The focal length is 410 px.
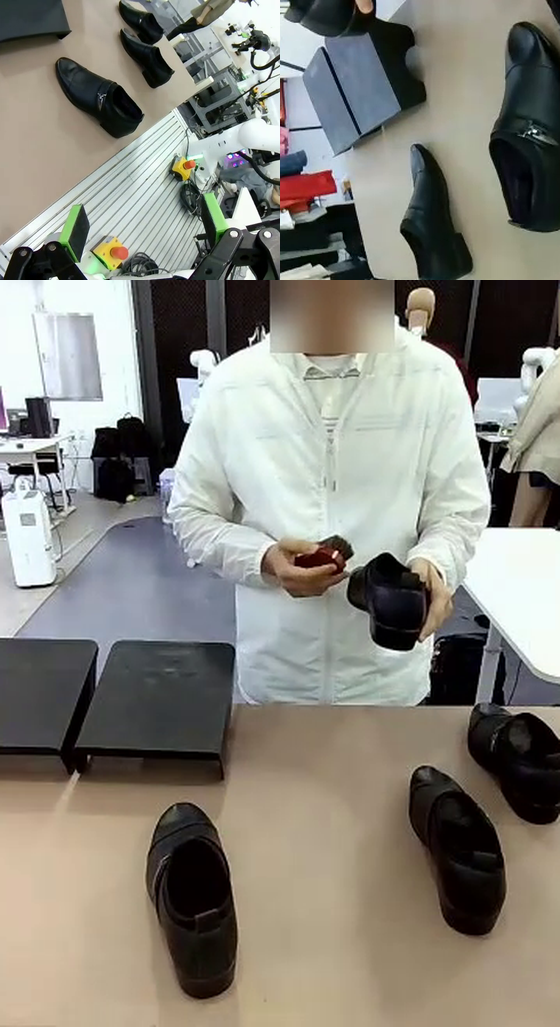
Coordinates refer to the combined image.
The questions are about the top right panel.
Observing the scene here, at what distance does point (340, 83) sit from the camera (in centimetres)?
95.6

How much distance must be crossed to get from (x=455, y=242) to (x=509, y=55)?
0.344 m

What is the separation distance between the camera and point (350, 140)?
1016 mm

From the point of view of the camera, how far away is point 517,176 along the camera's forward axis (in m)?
0.492

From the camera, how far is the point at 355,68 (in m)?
0.868

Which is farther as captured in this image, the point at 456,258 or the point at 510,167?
the point at 456,258

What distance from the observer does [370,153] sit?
42.49 inches

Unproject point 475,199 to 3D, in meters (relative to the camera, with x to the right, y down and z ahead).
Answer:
(0.095, 0.101, 0.698)

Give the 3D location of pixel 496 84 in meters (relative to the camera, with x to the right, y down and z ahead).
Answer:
(0.115, -0.087, 0.625)

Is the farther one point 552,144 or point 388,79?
point 388,79

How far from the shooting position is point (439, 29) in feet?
2.450

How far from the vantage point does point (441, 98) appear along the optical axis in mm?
762

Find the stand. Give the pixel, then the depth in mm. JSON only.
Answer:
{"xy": [364, 73], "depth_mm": 850}

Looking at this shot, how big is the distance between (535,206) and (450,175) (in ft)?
1.005

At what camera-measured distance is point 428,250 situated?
27.37 inches

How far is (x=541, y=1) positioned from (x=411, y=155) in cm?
41.2

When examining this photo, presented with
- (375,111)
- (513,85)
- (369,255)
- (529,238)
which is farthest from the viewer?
(369,255)

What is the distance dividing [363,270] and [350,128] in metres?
2.523
